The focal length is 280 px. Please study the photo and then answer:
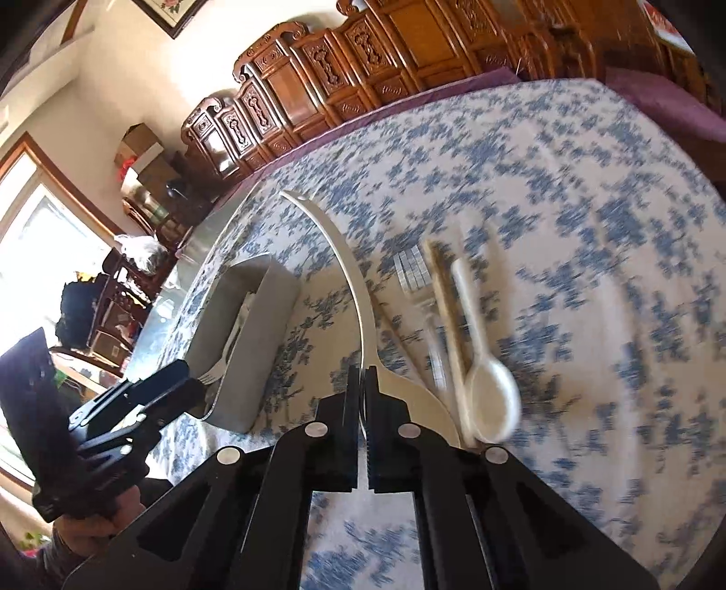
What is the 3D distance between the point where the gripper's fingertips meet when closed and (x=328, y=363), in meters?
0.132

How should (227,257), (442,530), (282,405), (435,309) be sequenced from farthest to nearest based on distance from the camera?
(227,257), (282,405), (435,309), (442,530)

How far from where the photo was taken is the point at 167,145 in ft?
5.060

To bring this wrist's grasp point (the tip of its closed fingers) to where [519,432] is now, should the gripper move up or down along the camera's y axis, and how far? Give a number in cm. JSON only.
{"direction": "down", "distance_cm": 4.3}

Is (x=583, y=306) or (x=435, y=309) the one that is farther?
(x=435, y=309)

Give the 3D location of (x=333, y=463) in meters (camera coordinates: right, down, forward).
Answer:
(-0.008, 0.044, 0.069)

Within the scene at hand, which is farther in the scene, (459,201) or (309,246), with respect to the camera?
(309,246)

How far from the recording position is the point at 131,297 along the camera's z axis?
1.115 meters

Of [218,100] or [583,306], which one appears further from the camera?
[218,100]

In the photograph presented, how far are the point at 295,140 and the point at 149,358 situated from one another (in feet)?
4.205

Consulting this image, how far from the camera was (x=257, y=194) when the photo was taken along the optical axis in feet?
2.317

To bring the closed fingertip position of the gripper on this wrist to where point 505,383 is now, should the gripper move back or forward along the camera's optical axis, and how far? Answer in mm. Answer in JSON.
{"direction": "forward", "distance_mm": 29}

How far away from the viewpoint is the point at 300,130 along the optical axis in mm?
1243

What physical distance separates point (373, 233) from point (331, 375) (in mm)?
173

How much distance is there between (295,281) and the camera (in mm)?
338

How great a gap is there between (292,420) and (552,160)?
402 millimetres

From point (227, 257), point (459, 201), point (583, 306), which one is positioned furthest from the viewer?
point (227, 257)

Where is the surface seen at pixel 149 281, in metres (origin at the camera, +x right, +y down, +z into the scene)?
(-1.345, -0.161, 1.403)

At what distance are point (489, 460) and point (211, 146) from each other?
2.086 meters

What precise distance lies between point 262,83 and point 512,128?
1417mm

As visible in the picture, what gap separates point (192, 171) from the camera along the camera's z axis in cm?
167.7

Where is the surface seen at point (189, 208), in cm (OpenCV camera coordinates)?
(-119.7, -68.3, 160.1)

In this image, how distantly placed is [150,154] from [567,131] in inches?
91.60

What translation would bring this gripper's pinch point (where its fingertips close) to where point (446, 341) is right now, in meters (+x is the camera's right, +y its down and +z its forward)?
(0.064, -0.009, 0.078)

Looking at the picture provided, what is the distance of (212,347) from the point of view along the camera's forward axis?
0.343 m

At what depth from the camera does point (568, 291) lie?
0.171m

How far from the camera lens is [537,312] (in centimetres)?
17.8
